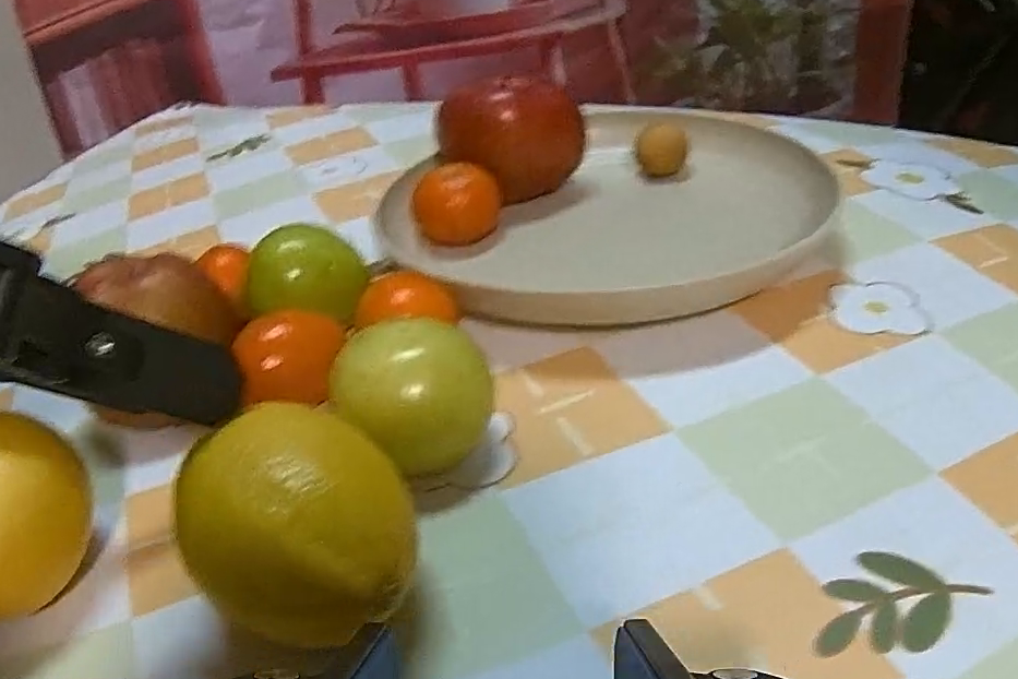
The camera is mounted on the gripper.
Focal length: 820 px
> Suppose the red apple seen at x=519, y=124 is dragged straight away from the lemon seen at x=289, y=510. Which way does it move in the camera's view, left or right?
Right.
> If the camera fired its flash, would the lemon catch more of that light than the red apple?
Yes.
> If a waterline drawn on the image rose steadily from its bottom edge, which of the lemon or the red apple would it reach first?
The lemon.
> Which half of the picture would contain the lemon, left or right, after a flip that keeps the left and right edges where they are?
Left.
